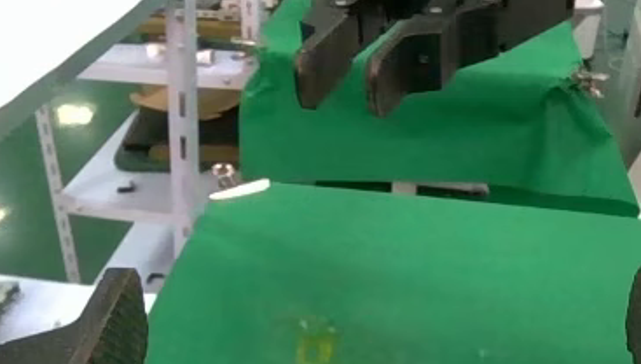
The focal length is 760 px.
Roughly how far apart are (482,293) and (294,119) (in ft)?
2.381

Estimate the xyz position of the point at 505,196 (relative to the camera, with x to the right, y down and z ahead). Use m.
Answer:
(0.354, 0.030, 1.453)

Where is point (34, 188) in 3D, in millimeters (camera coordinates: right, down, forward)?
(-927, 23, 2477)

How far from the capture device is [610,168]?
4.367 feet

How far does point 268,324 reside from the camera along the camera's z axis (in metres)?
0.698

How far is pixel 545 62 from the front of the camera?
4.469 ft

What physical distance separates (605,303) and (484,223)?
171mm

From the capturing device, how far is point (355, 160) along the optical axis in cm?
144.4

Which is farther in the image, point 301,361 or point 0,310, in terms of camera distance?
point 0,310

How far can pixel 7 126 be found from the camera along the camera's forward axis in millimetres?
445

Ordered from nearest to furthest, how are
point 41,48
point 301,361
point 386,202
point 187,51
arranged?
point 41,48 → point 301,361 → point 187,51 → point 386,202

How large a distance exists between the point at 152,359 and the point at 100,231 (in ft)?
5.591

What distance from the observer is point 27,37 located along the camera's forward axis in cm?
54.0

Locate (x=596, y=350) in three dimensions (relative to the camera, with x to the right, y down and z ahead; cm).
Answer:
(25.4, 15.5, 68.3)

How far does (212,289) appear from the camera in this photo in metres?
0.738

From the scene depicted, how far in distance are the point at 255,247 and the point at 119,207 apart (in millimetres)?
968

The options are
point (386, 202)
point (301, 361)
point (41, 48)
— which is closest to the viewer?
point (41, 48)

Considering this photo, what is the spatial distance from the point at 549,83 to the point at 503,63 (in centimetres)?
8.9

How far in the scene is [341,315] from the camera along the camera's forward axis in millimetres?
712

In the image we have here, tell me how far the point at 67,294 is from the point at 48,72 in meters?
0.484

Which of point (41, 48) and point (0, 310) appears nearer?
point (41, 48)

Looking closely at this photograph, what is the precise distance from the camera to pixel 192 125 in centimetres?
83.2
